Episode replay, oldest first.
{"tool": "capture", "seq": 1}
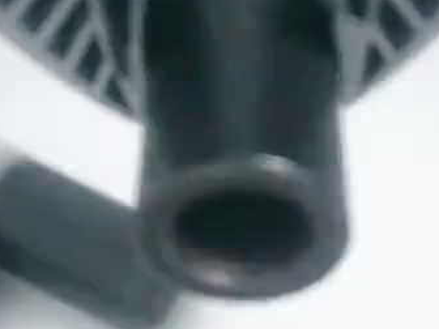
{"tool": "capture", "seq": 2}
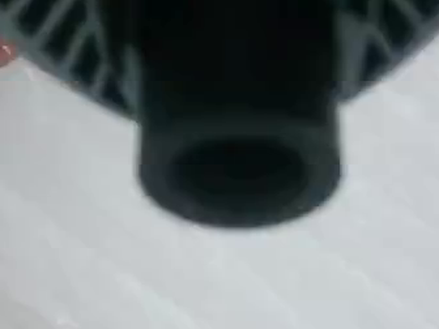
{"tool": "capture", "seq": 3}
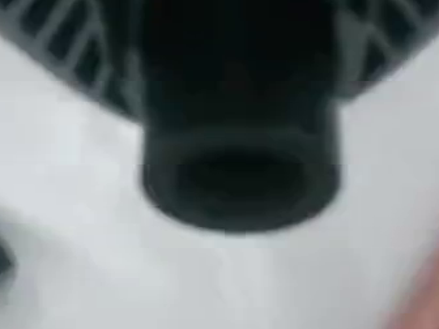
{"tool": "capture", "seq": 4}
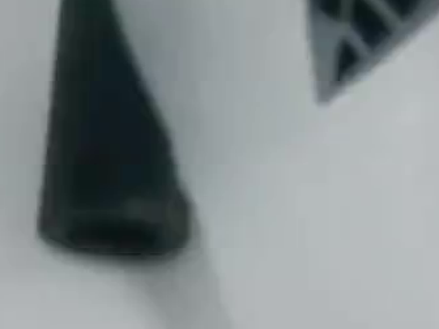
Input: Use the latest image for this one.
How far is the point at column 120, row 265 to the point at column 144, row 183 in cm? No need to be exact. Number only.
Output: 3
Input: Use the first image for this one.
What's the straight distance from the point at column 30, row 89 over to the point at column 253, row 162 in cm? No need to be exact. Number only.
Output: 12
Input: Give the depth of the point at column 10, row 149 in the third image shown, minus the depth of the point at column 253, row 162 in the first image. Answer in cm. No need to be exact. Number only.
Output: 17
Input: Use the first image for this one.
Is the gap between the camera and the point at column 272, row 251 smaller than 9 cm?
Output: No
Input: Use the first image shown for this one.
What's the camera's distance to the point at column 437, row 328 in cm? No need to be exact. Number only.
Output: 24
